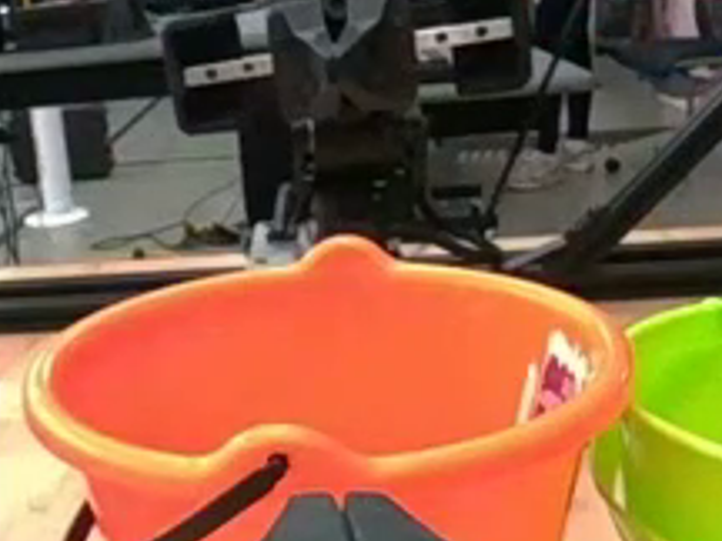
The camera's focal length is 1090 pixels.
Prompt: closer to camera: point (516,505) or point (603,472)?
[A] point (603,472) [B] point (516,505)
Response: B

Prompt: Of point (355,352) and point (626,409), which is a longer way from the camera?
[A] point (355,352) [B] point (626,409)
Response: A

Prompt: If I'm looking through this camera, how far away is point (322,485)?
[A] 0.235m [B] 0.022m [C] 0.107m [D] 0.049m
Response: A

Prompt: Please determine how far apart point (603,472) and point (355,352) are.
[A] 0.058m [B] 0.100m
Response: B

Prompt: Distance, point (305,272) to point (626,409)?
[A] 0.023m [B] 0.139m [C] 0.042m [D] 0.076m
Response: B

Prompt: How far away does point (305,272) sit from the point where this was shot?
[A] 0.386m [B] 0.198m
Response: A

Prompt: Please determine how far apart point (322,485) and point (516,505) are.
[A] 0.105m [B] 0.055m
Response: B

